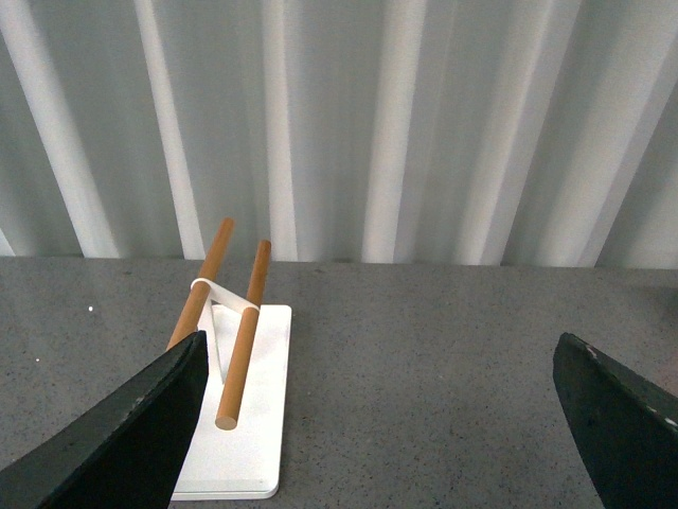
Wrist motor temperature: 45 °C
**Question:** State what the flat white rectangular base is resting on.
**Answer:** The flat white base is resting on the dark speckled surface.

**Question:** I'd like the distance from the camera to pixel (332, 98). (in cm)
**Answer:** 55.7 centimetres.

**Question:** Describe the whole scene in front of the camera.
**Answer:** A dark speckled surface stretches back to a pale grey curtain with vertical folds. On the left, two brown rods rest on a white holder with a flat rectangular base. Two black gripper fingers reach in from the left and right edges.

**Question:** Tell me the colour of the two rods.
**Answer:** The two rods are brown.

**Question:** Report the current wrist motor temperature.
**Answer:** The wrist motor temperature is 45 °C.

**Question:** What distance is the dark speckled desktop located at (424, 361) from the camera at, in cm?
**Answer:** 49.3 centimetres.

